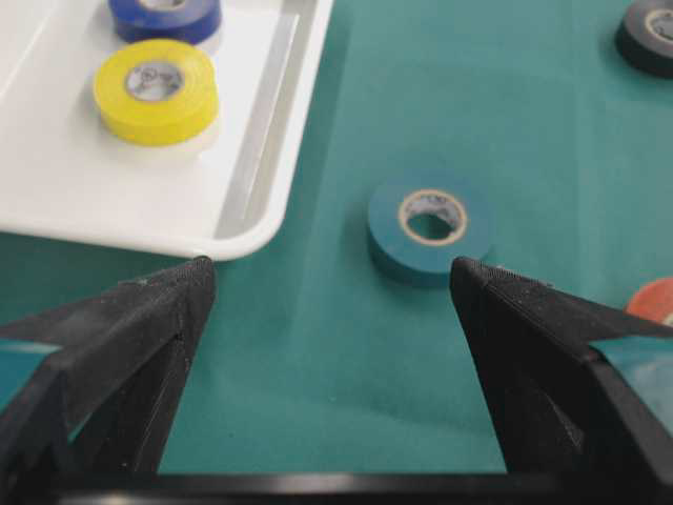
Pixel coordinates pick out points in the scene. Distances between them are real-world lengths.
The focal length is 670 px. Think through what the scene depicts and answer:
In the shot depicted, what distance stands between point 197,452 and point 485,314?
21.3 centimetres

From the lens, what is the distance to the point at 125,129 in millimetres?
406

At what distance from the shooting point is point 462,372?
13.42 inches

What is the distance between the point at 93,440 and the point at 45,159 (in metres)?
0.32

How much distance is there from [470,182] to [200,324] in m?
0.28

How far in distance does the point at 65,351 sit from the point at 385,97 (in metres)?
0.38

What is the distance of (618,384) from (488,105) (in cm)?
38.0

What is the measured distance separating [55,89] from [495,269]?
378mm

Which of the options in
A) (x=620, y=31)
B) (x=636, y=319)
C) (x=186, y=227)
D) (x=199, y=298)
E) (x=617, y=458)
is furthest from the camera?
(x=620, y=31)

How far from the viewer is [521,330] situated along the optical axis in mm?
122

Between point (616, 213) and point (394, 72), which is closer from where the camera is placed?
point (616, 213)

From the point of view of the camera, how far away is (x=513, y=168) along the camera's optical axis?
1.371ft

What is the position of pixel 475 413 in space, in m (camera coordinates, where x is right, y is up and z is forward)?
(0.071, -0.084, 0.329)

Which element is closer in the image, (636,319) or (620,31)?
(636,319)

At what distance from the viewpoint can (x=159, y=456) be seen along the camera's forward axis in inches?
5.13

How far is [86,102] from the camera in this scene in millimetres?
434

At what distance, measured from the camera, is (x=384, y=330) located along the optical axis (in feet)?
1.16

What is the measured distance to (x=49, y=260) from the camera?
36.8cm

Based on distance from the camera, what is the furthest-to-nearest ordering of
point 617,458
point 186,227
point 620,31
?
point 620,31 → point 186,227 → point 617,458

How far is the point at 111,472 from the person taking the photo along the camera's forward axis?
120mm

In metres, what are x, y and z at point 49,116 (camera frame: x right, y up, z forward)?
(-0.180, 0.080, 0.427)

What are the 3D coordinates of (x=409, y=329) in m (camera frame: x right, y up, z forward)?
(0.041, -0.046, 0.353)
